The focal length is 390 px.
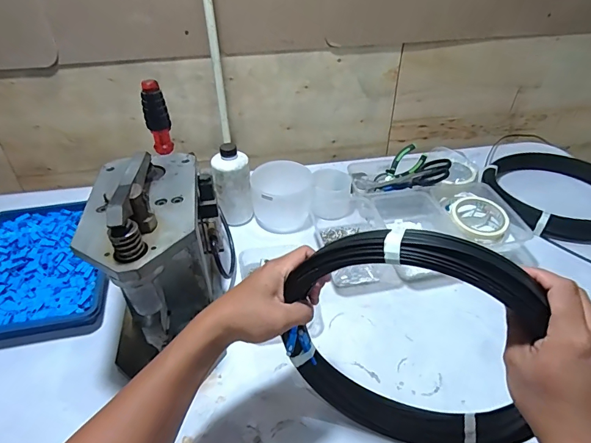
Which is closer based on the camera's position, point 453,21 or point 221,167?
point 221,167

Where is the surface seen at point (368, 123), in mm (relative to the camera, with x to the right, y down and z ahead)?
(203, -273, 1085)

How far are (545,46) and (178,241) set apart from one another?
108.9cm

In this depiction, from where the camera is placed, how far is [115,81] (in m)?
0.866

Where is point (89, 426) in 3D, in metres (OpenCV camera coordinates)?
(-0.177, 0.176, 0.333)

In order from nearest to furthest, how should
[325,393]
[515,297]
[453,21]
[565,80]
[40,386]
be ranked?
[515,297]
[325,393]
[40,386]
[453,21]
[565,80]

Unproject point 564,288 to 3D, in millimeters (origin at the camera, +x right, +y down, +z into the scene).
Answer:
(212, 53, 309)

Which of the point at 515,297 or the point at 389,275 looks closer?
the point at 515,297

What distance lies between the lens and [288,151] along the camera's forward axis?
1.083 meters

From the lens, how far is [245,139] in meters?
1.037

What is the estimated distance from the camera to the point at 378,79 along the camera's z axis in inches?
39.85

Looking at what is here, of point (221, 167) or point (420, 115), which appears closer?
point (221, 167)

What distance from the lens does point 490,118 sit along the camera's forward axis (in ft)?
3.749

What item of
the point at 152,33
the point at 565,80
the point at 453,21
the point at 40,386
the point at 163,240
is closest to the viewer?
the point at 163,240

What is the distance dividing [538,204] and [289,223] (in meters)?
0.513

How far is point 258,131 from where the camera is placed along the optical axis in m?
1.033

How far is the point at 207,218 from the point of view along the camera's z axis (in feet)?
2.003

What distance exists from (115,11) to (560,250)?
963 mm

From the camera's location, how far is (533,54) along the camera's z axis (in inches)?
40.69

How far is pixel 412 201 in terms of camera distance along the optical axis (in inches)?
30.42

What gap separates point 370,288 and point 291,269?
0.294m

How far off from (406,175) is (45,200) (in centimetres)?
78.2

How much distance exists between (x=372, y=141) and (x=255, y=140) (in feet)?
1.101
